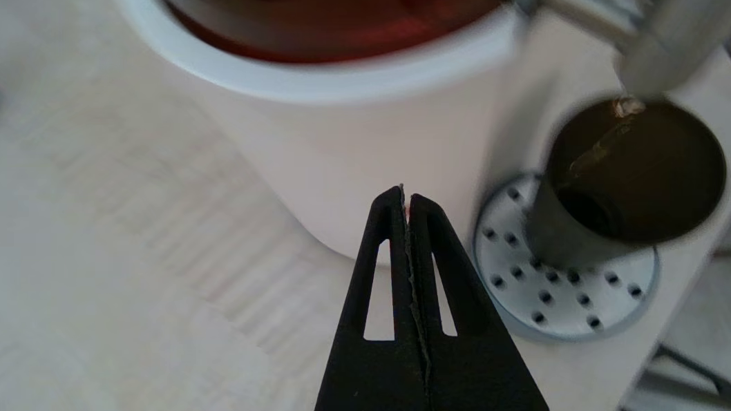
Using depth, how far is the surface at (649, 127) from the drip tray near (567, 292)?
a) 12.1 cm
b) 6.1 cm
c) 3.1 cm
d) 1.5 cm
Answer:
a
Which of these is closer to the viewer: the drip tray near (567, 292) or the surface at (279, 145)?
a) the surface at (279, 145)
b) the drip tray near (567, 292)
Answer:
a
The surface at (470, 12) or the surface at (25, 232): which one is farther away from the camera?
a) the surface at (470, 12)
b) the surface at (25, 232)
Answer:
b
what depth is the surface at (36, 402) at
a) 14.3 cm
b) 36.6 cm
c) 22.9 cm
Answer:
b
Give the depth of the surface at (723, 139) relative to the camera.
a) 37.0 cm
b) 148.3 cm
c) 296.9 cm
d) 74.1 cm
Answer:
a
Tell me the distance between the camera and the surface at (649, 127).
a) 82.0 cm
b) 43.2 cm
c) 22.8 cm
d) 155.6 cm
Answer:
c
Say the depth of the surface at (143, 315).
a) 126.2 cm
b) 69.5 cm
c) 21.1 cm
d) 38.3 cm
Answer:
d
